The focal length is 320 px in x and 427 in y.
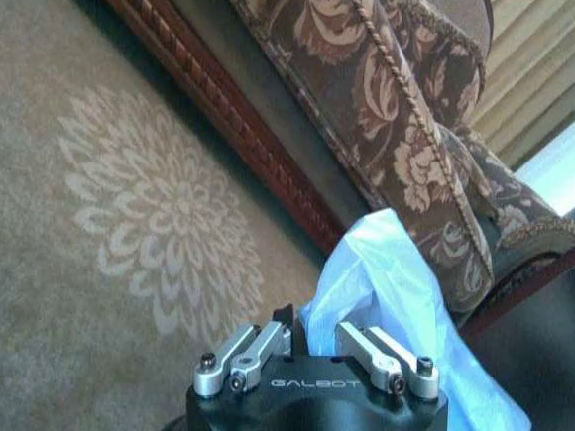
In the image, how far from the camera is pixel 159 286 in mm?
481

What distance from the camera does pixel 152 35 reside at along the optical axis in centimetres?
61.4

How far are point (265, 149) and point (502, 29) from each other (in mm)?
2330

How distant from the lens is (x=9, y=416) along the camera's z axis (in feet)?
0.922

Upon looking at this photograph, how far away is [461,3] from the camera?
5.092 feet

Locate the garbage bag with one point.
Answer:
[402, 297]

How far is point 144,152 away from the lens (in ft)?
1.931

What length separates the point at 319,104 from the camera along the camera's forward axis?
0.656m

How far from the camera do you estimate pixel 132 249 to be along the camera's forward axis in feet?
1.537

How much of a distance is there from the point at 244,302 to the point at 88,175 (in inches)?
12.55

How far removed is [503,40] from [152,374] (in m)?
2.772

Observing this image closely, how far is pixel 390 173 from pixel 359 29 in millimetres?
260

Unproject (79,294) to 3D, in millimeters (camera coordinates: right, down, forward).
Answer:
(-243, 70, 376)

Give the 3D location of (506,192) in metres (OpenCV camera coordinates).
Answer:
(0.843, -0.066, 1.231)

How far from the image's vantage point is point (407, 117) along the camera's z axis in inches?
28.48

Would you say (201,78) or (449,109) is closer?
(201,78)

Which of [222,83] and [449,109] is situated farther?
[449,109]

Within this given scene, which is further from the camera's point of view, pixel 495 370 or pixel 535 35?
pixel 535 35
